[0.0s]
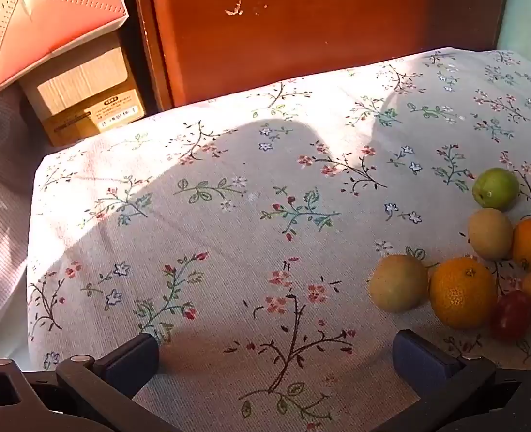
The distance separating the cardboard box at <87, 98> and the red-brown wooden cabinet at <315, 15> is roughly 27.3 centimetres.
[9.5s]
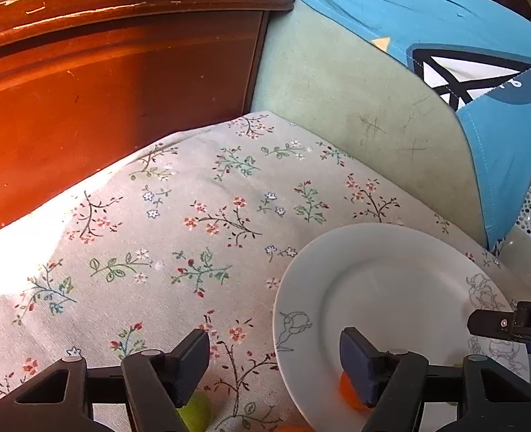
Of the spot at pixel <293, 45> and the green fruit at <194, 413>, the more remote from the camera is the spot at pixel <293, 45>.
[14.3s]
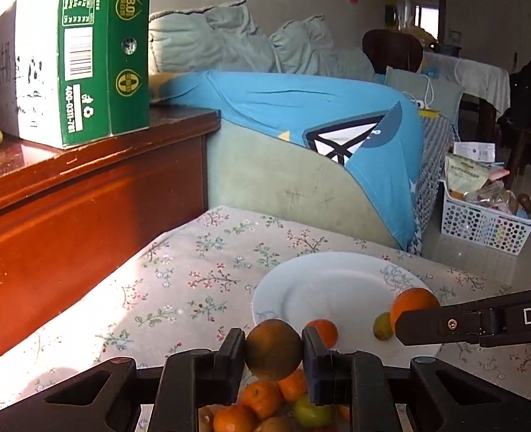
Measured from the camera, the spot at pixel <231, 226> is 53.0 centimetres away.
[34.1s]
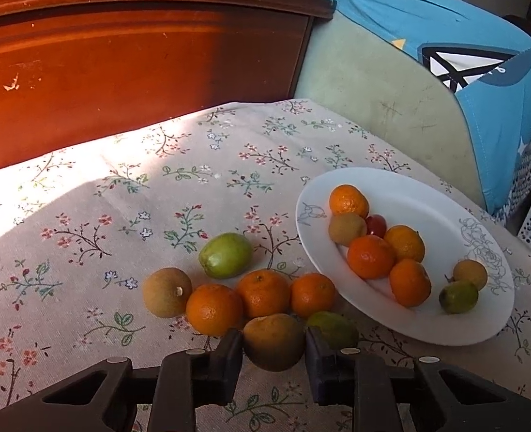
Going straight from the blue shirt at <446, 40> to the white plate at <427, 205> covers 19.8 centimetres.
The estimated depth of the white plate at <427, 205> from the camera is 33.6 centimetres.
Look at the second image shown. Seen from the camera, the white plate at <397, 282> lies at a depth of 26.1 centimetres.
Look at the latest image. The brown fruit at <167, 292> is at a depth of 18.5 centimetres.
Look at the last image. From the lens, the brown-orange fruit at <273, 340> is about 13.4 centimetres away.
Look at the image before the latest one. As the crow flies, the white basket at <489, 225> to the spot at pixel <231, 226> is 106.5 centimetres.
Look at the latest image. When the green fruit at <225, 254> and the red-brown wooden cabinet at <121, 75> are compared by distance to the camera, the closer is the green fruit.
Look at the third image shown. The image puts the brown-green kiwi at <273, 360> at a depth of 13.2 centimetres.
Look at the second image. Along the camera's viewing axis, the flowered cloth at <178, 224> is 27.3 centimetres out.
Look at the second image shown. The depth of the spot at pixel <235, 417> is 17.5 centimetres.
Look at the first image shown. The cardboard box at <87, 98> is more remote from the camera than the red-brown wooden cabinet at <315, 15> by 8.6 centimetres.
